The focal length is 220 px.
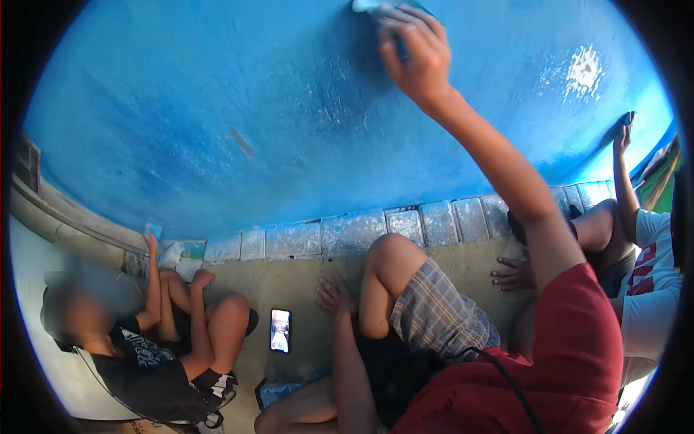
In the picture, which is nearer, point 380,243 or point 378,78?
point 378,78

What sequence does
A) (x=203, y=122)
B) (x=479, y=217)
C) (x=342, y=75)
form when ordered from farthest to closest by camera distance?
1. (x=479, y=217)
2. (x=203, y=122)
3. (x=342, y=75)

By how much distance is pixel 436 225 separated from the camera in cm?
64.1

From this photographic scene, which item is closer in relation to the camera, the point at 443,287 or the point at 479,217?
the point at 443,287

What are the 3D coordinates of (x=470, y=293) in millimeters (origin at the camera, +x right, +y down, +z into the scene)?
(347, 210, 544)

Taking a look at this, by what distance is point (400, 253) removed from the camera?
1.657 feet

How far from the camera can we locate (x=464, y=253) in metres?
0.591

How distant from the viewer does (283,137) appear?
1.243 ft

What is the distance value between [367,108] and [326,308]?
53.4 cm

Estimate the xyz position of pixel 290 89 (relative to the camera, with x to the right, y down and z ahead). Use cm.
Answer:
(-8.7, -19.5, 28.1)

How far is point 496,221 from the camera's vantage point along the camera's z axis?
1.986 ft

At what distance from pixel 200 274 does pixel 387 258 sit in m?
0.646

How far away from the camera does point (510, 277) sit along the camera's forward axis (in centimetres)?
52.4

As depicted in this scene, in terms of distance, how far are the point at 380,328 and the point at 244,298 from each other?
1.318 ft

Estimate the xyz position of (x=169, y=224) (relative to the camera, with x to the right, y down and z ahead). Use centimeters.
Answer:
(-76.0, 1.8, 71.1)

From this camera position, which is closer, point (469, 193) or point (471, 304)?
point (471, 304)

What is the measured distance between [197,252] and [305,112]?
90.9 centimetres

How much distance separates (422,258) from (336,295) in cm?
27.3

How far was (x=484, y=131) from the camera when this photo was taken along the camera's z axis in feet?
0.750

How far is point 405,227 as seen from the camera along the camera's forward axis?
2.183ft

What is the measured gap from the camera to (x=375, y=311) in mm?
491

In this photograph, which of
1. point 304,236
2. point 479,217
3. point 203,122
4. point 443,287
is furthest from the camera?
point 304,236

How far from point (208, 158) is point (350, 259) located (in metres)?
0.482
